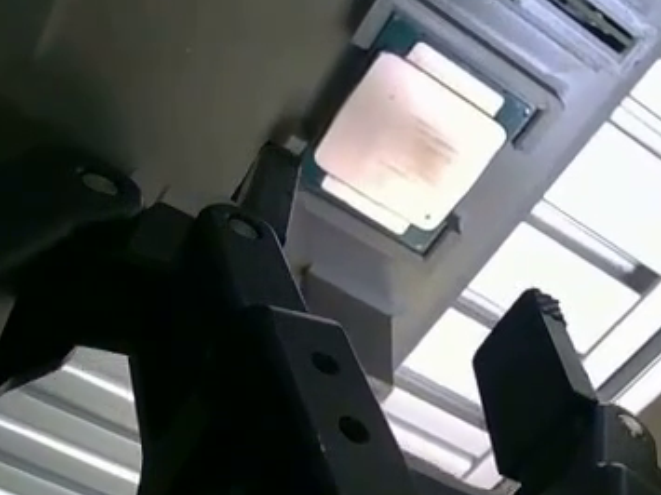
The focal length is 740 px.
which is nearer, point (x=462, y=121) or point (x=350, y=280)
point (x=462, y=121)
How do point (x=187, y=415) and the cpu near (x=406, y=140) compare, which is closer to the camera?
point (x=187, y=415)
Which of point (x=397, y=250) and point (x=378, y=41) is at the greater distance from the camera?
point (x=397, y=250)
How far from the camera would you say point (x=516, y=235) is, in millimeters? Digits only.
234
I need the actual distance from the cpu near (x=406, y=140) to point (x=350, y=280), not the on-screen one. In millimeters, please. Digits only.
57
